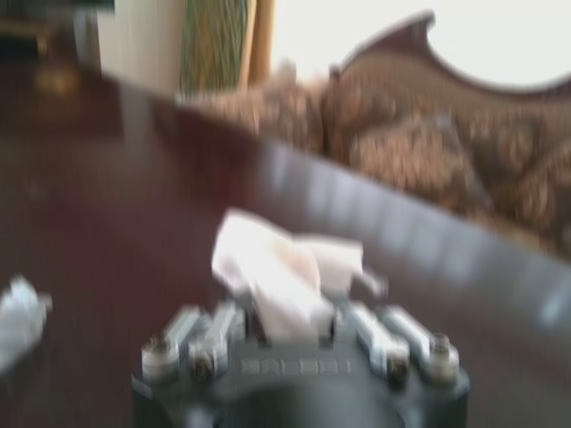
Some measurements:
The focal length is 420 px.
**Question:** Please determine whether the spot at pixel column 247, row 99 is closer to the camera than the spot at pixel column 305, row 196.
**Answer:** no

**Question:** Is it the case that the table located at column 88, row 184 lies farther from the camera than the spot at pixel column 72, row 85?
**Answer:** no

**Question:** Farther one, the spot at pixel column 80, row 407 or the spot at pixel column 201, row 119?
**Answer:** spot at pixel column 201, row 119

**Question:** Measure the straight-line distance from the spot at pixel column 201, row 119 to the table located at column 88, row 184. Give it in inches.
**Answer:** 7.5

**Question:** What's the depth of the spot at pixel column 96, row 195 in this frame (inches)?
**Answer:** 12.9

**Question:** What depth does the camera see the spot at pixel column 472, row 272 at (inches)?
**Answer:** 11.7

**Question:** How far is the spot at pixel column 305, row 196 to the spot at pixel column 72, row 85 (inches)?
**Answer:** 15.5

